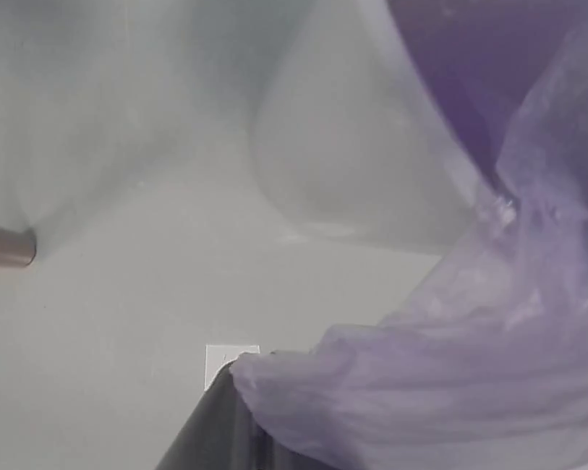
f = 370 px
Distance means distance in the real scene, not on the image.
(1) Please give distance of pixel (291, 289) from pixel (226, 113).
Solution: about 16.8 centimeters
(2) Along the viewing direction, how far away is pixel (260, 298)?
Solution: about 32.7 centimeters
(3) If you stretched a string from pixel (260, 298) straight to pixel (309, 266), how long would it be?
Solution: about 5.3 centimeters
(4) what depth is pixel (226, 113) at
Solution: about 32.0 centimeters
